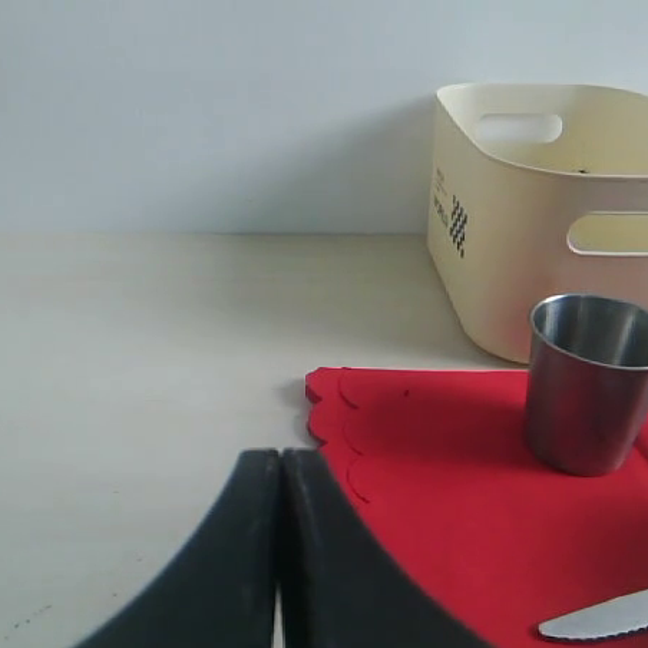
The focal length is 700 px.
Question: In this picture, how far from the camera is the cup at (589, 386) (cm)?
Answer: 36.2 centimeters

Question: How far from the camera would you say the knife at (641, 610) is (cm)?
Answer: 31.2 centimeters

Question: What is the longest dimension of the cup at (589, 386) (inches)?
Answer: 4.0 inches

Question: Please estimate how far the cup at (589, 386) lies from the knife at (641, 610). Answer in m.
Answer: 0.105 meters

